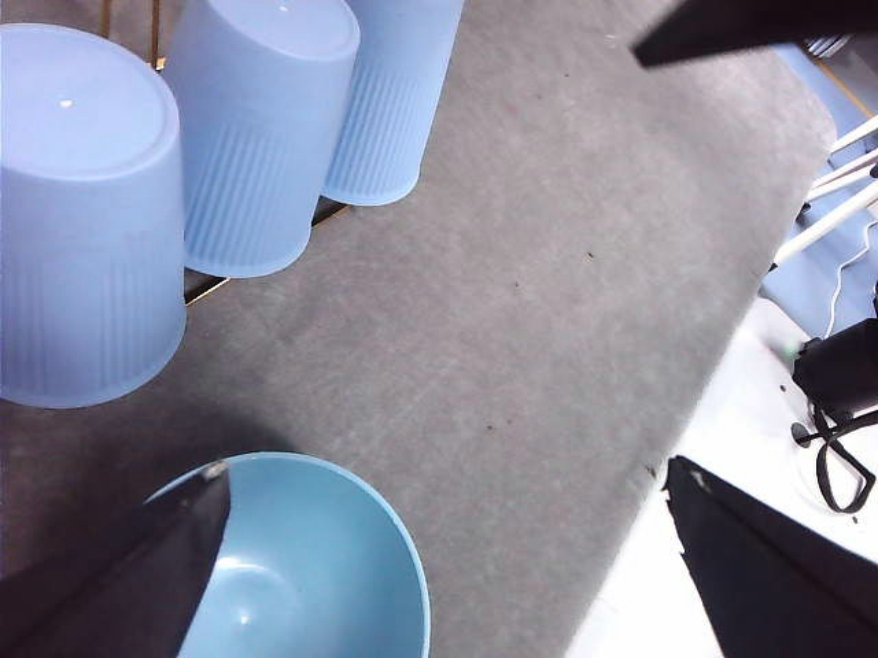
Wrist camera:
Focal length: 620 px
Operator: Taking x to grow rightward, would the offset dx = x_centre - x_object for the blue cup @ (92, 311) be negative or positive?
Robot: positive
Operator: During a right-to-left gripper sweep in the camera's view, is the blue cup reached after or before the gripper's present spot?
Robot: after
